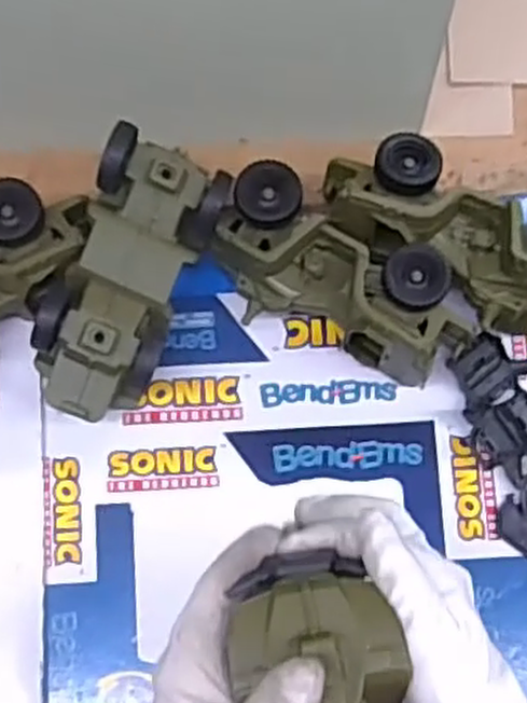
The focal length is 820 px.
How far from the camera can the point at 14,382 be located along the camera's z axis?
2.013 feet

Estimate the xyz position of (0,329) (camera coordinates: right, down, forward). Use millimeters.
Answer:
(-190, -12, 623)

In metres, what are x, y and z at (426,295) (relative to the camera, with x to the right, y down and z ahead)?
(0.107, -0.034, 0.553)

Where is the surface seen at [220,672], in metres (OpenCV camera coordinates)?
(-0.020, 0.145, 0.353)

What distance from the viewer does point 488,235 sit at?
1.903 ft

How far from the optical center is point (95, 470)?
589mm

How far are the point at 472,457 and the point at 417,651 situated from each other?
0.258m

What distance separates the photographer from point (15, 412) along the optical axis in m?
0.609

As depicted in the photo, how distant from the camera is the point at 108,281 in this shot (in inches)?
22.40

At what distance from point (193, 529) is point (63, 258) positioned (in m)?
0.201

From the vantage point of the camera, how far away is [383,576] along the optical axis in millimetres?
353

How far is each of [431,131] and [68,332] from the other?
32.6cm

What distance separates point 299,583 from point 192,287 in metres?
0.321

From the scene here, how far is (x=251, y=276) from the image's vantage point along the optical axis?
58.1 centimetres

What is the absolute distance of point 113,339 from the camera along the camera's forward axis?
0.550 meters

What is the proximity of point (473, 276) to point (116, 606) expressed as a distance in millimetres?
334

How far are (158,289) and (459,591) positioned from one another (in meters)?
0.299

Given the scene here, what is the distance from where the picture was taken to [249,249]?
1.820ft
